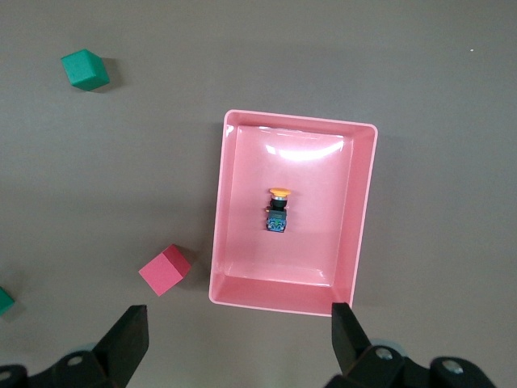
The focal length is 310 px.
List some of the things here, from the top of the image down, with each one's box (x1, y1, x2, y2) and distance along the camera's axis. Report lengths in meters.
- green cube: [61, 49, 110, 91]; 0.535 m
- pink plastic tray: [209, 110, 377, 316]; 0.585 m
- toy minifigure: [267, 188, 291, 233]; 0.570 m
- pink cube: [139, 245, 191, 296]; 0.559 m

